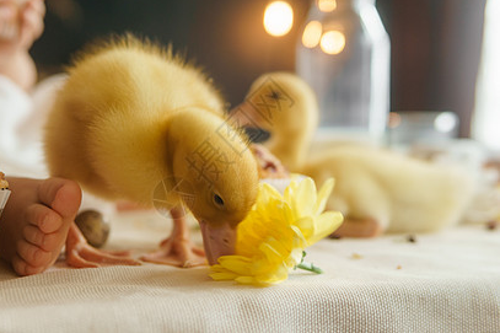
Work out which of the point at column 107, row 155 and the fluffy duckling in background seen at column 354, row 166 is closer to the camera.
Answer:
point at column 107, row 155
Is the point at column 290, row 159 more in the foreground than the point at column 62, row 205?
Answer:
No.
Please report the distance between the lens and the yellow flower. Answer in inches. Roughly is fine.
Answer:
13
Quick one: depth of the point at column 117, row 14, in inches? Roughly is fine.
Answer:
21
